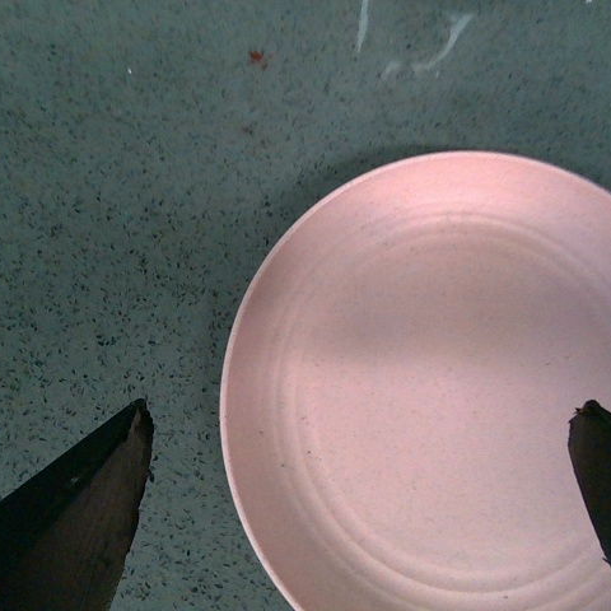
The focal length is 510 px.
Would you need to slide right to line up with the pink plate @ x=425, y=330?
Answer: Yes
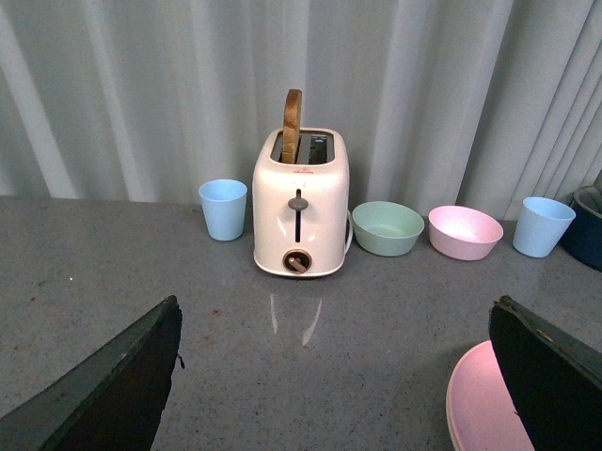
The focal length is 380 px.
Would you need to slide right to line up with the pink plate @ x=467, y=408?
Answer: Yes
